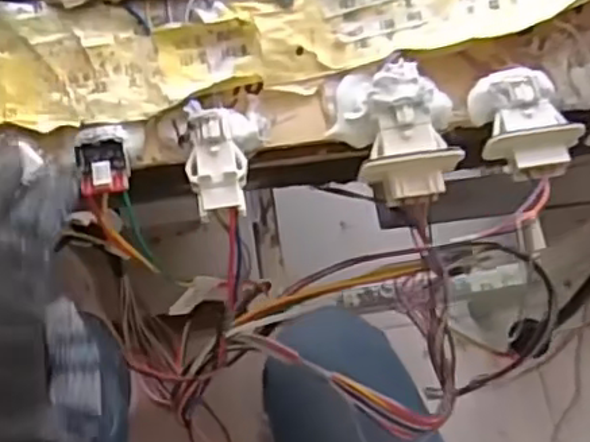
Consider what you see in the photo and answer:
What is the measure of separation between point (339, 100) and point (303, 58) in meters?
0.027

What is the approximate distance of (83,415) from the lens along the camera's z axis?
0.289 meters

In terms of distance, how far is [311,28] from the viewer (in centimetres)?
36.0

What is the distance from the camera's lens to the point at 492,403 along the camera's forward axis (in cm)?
111.8

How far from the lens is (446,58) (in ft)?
1.183

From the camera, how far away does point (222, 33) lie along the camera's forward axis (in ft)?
1.148

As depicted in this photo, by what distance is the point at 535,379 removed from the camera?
1.095 metres

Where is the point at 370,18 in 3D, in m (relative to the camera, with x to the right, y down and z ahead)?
(0.033, -0.095, 0.363)

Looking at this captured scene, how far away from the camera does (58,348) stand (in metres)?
0.297

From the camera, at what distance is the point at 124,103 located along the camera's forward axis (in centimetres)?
34.2

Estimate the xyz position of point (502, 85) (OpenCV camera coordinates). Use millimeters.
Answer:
(91, -61, 352)

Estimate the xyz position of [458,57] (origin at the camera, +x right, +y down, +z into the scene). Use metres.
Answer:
(0.074, -0.076, 0.361)

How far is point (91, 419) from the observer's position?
292 millimetres
